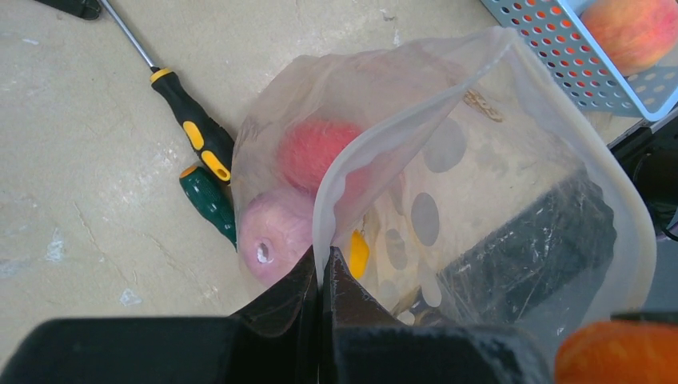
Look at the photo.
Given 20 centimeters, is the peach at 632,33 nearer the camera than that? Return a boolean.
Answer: false
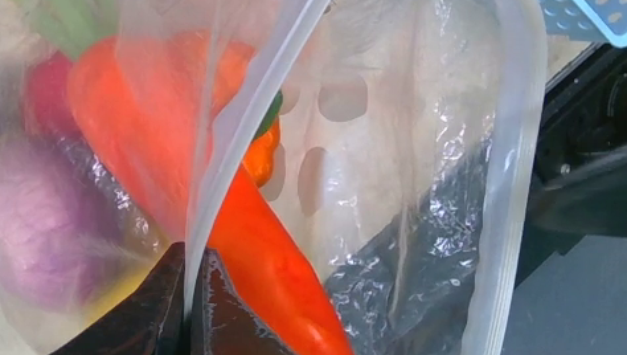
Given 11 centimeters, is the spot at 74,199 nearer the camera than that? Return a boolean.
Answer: false
